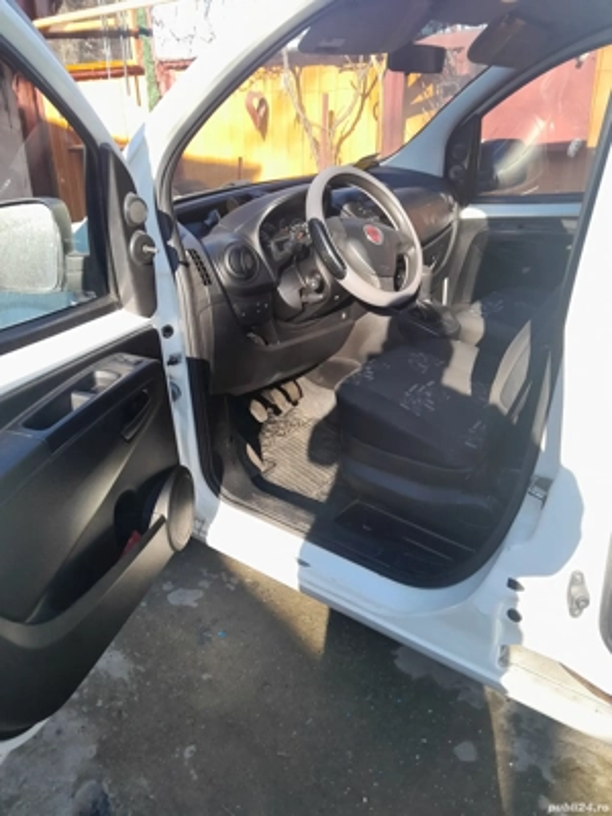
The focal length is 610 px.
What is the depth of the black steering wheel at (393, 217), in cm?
150.8
